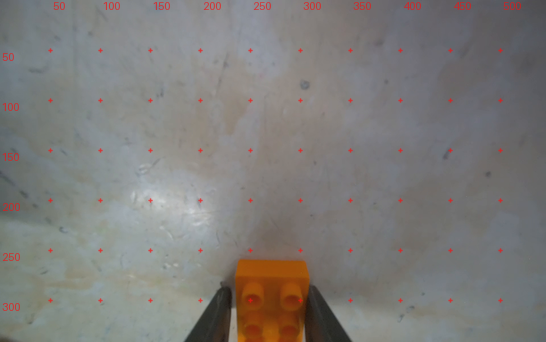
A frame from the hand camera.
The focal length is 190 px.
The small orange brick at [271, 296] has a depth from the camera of 0.08 meters.
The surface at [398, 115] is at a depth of 0.07 meters.
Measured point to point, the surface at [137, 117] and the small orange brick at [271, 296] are 0.08 meters apart.
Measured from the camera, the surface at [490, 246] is 0.09 meters away.
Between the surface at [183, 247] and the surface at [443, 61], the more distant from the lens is the surface at [183, 247].
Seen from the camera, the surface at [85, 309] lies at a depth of 0.10 meters.
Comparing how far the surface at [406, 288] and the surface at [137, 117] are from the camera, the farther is the surface at [406, 288].
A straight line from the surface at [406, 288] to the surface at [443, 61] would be 0.09 meters long.
